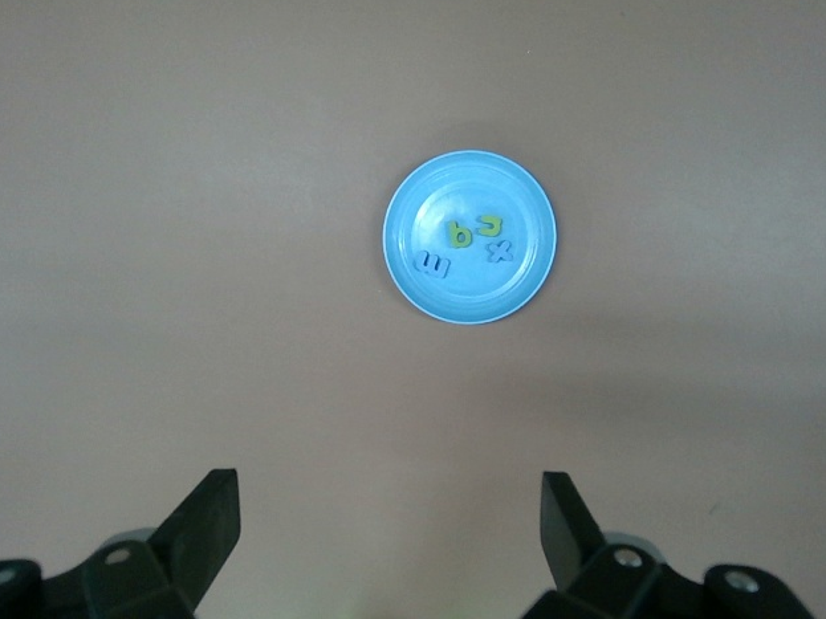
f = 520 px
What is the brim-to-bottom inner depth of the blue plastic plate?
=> 1.5 cm
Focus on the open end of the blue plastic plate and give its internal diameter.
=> 18.6 cm
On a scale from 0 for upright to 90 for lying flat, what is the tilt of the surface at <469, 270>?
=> 89 deg
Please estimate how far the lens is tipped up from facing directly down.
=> 9 deg
